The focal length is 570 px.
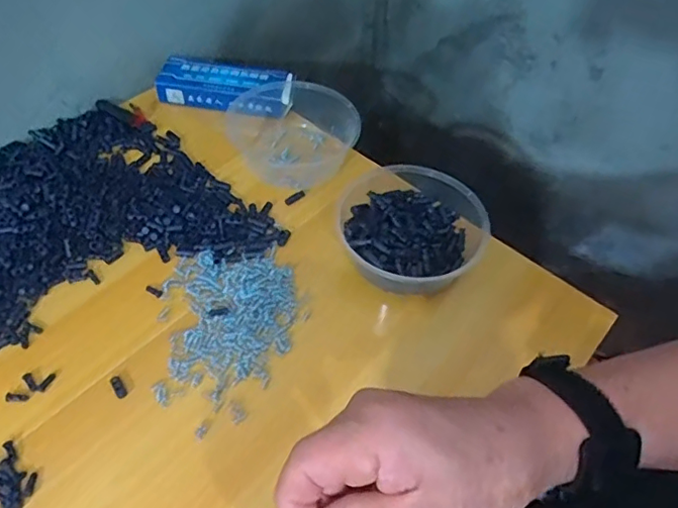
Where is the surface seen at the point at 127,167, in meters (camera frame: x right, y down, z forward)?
(-0.229, -0.094, 0.618)

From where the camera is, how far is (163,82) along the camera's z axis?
2.214 ft

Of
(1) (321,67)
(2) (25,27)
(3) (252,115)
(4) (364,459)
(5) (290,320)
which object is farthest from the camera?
(1) (321,67)

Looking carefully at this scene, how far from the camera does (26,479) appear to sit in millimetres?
423

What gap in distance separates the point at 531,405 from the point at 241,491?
241mm

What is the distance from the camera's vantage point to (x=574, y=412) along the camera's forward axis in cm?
27.9

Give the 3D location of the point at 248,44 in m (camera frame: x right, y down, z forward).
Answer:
(-0.129, -0.298, 0.810)

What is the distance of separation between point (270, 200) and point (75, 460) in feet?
0.988

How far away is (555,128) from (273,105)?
46.8 centimetres

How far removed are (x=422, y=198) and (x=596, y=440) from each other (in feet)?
1.109

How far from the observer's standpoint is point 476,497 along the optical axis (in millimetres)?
249

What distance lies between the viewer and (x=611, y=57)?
738mm

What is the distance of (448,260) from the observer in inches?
21.55

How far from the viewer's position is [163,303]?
1.704 ft

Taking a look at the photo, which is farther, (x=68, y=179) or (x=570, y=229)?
(x=570, y=229)

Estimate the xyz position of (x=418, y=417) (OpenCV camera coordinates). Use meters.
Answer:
(0.035, 0.072, 0.252)

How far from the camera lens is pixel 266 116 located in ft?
2.242

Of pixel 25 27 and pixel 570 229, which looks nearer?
pixel 25 27

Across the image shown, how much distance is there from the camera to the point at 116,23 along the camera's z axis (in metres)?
0.649

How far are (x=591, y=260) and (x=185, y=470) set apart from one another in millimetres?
795

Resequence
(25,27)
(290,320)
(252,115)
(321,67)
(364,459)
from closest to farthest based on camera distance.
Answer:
(364,459) → (290,320) → (25,27) → (252,115) → (321,67)

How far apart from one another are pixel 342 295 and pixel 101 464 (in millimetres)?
242

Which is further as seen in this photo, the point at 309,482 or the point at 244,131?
the point at 244,131
